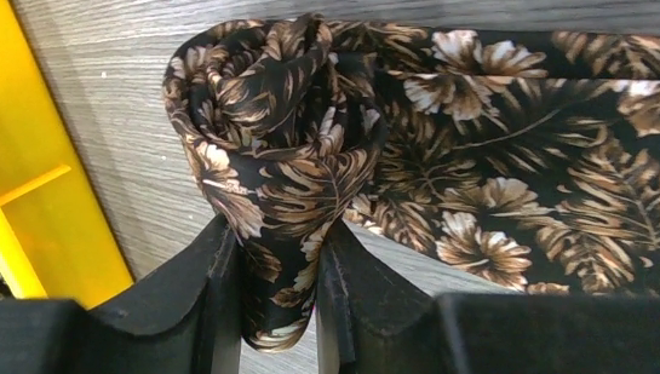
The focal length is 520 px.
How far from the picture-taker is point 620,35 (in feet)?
0.32

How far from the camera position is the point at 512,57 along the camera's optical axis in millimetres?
109

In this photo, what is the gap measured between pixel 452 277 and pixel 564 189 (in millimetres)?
55

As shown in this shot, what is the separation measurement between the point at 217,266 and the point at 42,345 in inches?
2.59

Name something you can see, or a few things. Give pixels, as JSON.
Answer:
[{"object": "brown leaf-print tie", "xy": [560, 143]}]

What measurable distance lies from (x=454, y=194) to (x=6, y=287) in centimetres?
24.9

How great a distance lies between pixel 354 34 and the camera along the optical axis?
0.13m

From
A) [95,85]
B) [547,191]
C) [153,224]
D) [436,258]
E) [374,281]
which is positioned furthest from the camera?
[153,224]

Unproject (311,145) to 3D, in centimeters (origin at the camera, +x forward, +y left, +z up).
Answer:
(10.3, 0.4, 0.8)

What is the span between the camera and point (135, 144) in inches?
9.24

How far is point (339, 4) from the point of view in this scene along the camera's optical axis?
135 millimetres

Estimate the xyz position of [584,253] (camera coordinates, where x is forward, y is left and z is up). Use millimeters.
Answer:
(120, -55, -14)

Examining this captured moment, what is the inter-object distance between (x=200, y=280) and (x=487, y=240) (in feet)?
0.24

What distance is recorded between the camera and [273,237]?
0.11 metres

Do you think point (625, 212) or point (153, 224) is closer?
point (625, 212)

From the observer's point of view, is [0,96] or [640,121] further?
[0,96]

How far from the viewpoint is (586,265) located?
0.401ft

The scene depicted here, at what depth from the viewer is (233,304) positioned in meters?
0.12
